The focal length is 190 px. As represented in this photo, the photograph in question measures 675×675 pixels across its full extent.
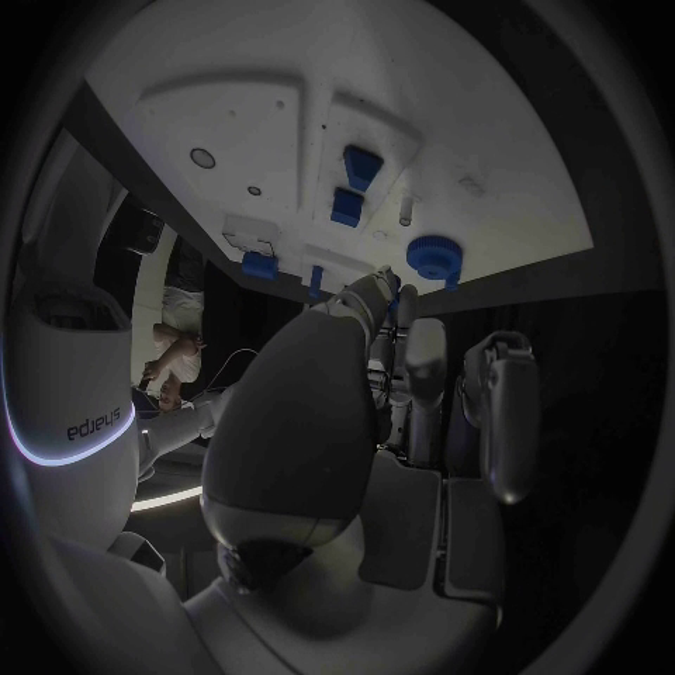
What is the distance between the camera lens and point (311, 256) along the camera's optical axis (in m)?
0.24

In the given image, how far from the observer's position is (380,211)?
5.77 inches

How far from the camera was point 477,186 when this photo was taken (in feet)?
0.28

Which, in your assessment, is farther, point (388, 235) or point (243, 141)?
point (388, 235)

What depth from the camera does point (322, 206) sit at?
0.472 ft

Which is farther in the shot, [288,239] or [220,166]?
[288,239]

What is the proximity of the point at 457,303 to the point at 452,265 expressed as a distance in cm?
15.1

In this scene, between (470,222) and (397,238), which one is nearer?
(470,222)

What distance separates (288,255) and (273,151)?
19.1cm

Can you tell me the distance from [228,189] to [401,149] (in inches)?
5.75

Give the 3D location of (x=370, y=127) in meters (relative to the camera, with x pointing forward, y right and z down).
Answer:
(0.072, 0.015, -0.085)

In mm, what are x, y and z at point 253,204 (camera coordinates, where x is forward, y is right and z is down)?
(155, -84, -104)

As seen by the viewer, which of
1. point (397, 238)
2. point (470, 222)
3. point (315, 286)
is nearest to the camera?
point (470, 222)

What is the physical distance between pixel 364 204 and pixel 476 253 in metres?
0.11

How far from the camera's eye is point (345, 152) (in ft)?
0.29

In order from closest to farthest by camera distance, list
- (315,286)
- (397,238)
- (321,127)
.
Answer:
(321,127) < (397,238) < (315,286)

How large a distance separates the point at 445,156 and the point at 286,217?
0.16 m

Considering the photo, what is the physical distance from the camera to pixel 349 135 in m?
0.08

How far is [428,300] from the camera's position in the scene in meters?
0.32

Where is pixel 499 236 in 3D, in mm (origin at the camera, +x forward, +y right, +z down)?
(113, 130, -66)

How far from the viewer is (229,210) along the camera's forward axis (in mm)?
178

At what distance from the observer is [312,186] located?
0.440 feet
